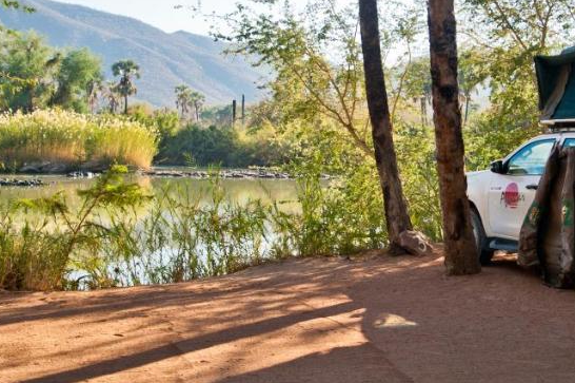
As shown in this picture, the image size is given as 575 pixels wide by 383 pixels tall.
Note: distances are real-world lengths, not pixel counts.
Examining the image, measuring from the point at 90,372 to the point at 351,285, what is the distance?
460 centimetres

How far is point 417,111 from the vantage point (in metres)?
18.7

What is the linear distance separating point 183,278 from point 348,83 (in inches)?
230

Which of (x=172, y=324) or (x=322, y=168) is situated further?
(x=322, y=168)

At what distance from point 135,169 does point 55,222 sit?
2292 centimetres

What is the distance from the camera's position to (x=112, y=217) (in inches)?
463

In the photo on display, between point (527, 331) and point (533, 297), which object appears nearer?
point (527, 331)

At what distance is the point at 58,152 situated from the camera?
3613 cm

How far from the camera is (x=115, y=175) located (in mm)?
10806

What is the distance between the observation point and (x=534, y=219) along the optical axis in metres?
9.98

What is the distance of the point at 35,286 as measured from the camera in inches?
415

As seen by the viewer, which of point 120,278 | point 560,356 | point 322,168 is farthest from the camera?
point 322,168

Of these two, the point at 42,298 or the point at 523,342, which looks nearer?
the point at 523,342

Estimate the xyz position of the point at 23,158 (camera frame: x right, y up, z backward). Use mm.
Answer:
(-9758, 1230, -36615)

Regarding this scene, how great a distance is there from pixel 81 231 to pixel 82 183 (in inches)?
753

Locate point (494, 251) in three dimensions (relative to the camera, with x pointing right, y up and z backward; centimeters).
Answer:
(245, -71, -1109)

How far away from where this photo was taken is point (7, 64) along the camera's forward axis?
79864mm

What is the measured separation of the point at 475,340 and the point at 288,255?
671 cm

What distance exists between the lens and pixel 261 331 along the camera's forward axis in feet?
25.0

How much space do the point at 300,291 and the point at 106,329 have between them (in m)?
2.80

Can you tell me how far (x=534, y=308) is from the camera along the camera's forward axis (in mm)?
8620

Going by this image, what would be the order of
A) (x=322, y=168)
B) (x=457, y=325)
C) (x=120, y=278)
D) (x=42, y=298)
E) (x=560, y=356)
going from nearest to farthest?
(x=560, y=356) → (x=457, y=325) → (x=42, y=298) → (x=120, y=278) → (x=322, y=168)

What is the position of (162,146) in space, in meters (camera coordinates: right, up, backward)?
(-5.74, 2.12, -45.06)
